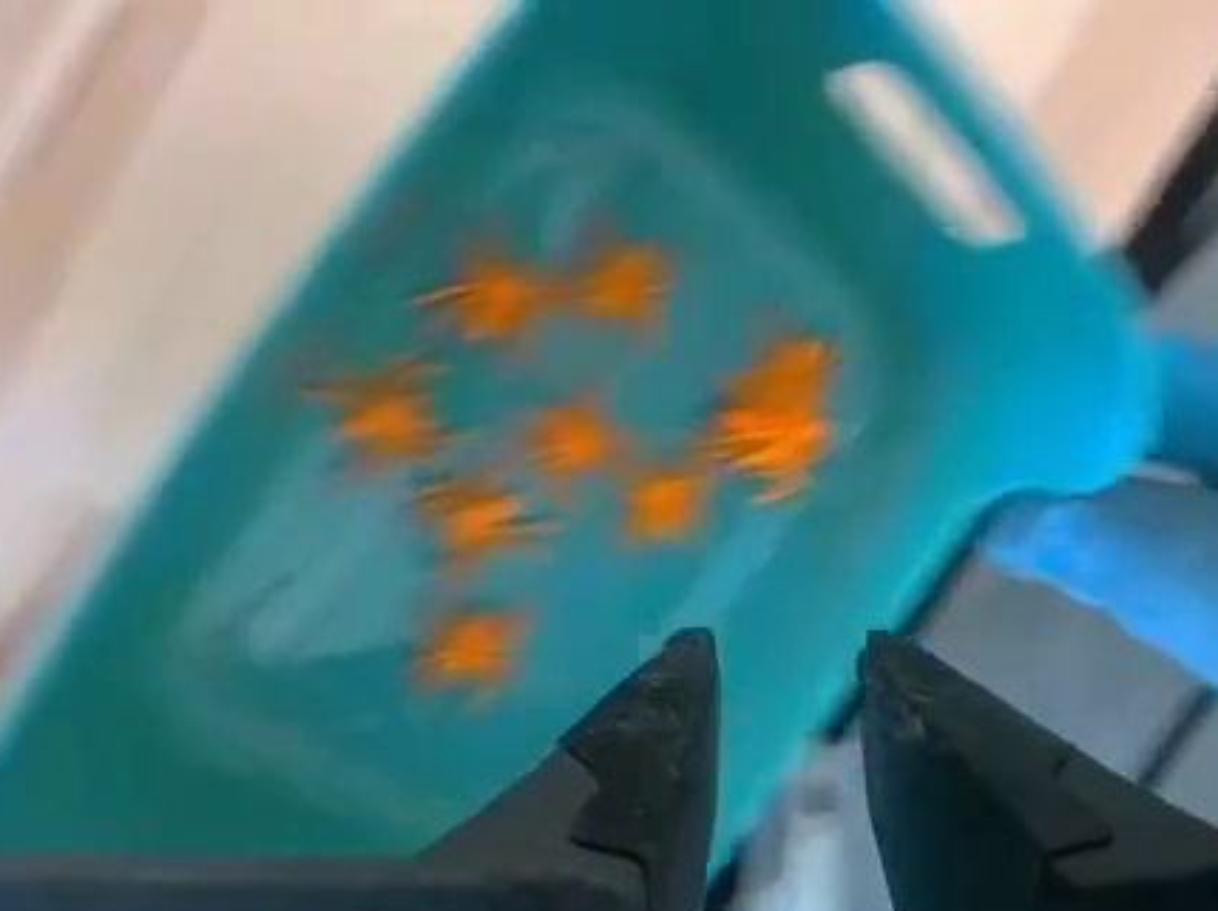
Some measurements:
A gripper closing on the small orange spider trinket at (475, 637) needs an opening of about 22 millimetres.
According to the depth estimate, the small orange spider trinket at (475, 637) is 226 millimetres from the camera.
